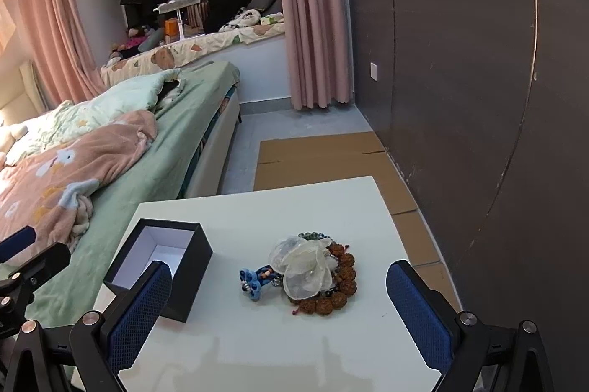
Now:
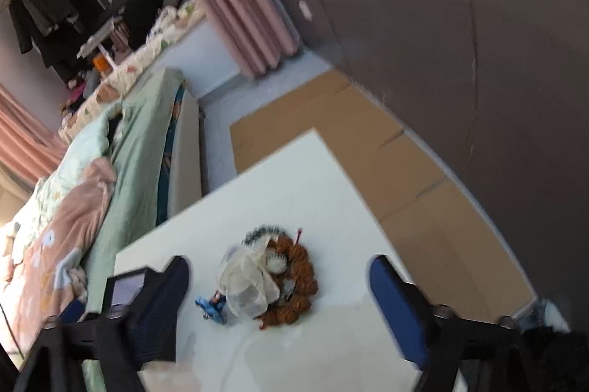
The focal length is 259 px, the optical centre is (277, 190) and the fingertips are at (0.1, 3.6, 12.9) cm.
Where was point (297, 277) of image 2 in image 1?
[343, 278]
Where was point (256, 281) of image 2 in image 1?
[322, 268]
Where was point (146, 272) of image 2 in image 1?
[196, 230]
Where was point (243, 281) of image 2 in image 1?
[307, 265]
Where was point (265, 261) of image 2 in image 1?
[325, 256]
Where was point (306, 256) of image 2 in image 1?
[353, 264]
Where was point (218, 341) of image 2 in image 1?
[245, 315]
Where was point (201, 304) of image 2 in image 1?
[248, 275]
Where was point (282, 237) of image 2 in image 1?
[336, 245]
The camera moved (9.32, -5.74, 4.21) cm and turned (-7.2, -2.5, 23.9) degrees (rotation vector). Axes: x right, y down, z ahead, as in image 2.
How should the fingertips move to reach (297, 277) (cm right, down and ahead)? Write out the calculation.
Same point in image 1: (343, 278)
Lens distortion: too large to triangulate
Estimated depth ≈ 23.0 cm
Right of the camera ≈ 1.9 cm
Down from the camera ≈ 8.1 cm
From the fingertips = (right, down, depth) - fingertips = (1.9, 8.1, 23.0) - (0.1, 3.6, 12.9) = (1.8, 4.5, 10.1) cm
Between the fingers? no
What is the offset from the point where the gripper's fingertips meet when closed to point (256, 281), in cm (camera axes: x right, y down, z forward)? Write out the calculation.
Same point in image 1: (322, 268)
Lens distortion: small
Without the rotation = (322, 268) rotated by (7.2, 2.5, -23.9) degrees = (353, 209)
Disparity in x = 353 - 256 = 97 px
Pixels from centre = 353 - 277 = 76 px
Depth = (focal length * move right - pixels from centre * move ahead) / disparity = (259 * 9.32 - 76 * 4.21) / 97 = (2413.88 - 319.96) / 97 = 2093.92 / 97 = 21.6 cm
Right of the camera ≈ -1.8 cm
Down from the camera ≈ 8.0 cm
From the fingertips = (right, down, depth) - fingertips = (-1.8, 8.0, 21.6) - (0.1, 3.6, 12.9) = (-1.9, 4.4, 8.7) cm
Between the fingers? no
